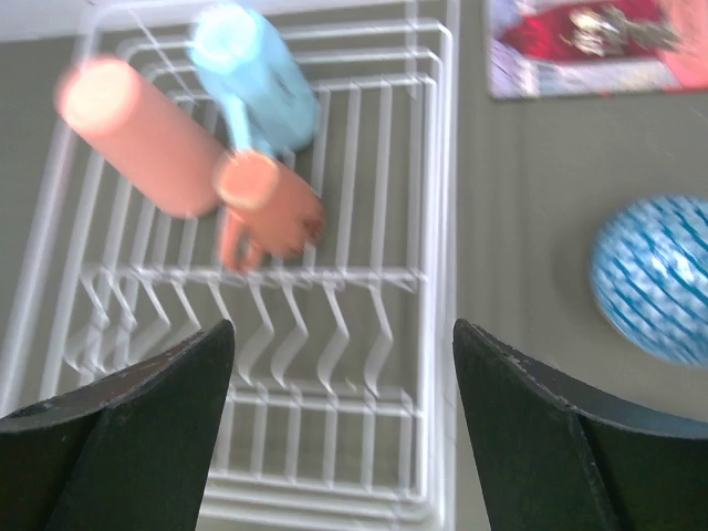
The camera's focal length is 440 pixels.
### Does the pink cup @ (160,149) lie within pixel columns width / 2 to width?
No

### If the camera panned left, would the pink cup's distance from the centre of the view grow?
No

